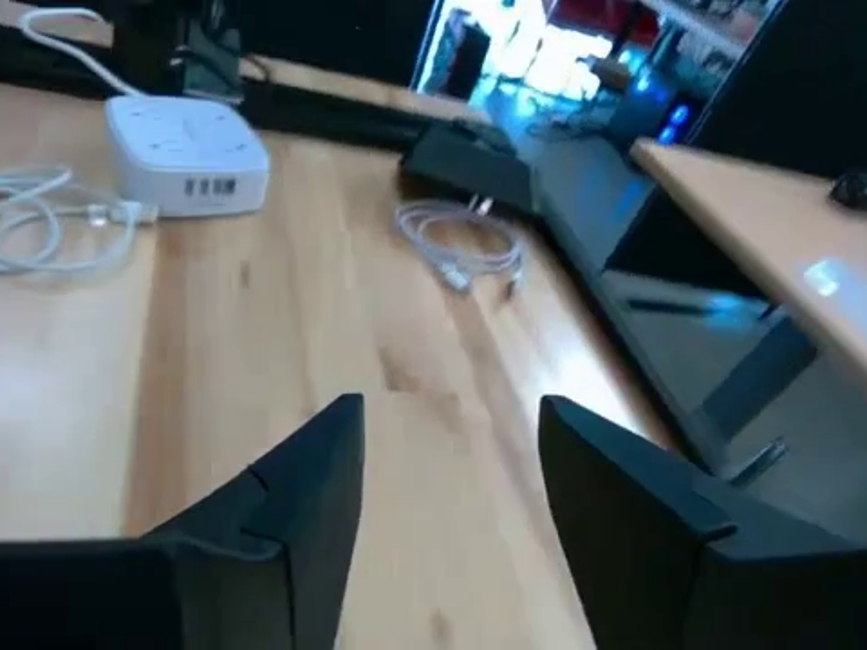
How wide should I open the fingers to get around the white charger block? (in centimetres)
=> The real width of the white charger block is roughly 10.4 cm.
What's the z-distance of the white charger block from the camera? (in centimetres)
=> Relative to the camera, the white charger block sits at a depth of 40.7 cm.
